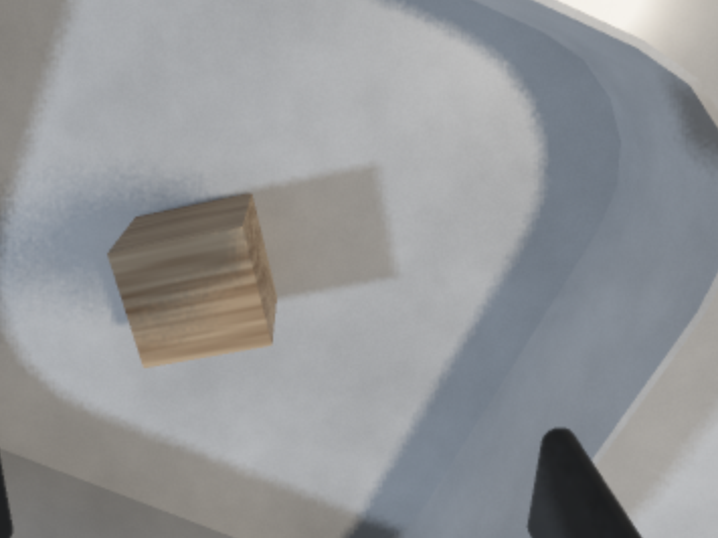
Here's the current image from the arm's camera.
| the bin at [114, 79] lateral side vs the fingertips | left |
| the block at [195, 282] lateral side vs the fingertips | left |
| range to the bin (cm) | 24.1 |
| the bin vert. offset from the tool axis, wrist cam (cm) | up: 3.3 |
